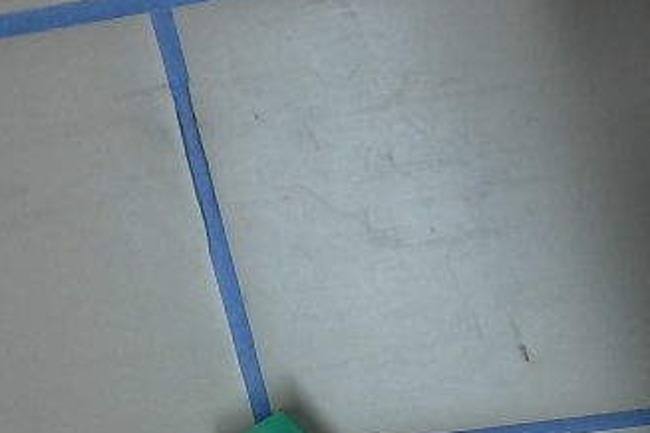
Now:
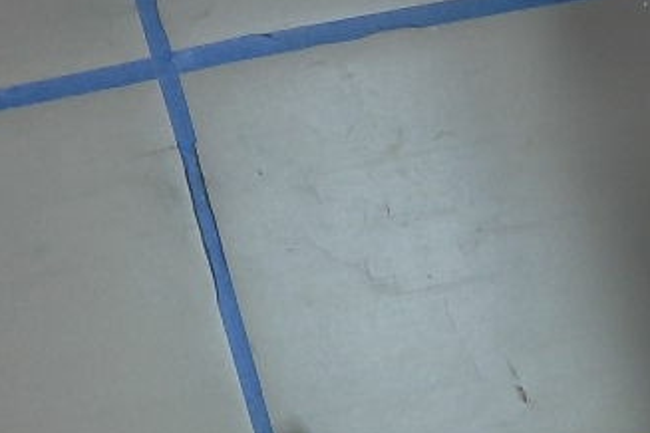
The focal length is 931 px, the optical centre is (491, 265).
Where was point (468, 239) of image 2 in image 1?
[473, 191]
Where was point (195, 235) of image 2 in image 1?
[187, 180]
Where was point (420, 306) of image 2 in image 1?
[421, 261]
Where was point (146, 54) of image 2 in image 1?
out of view
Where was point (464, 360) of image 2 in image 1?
[465, 317]
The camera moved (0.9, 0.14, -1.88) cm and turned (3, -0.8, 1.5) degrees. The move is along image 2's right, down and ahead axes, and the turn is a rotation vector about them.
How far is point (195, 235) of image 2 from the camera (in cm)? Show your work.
In image 1: (187, 180)
Lens distortion: small
Corrected for the turn = (187, 180) rotated by (-3, 0.8, -1.5) degrees = (201, 237)
Shift in x = 201 - 195 = 6 px, too small to triangulate
Estimated depth ≈ 45.5 cm
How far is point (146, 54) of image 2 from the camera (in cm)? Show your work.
In image 1: out of view, so can't triangulate
Estimated depth ≈ 42.8 cm
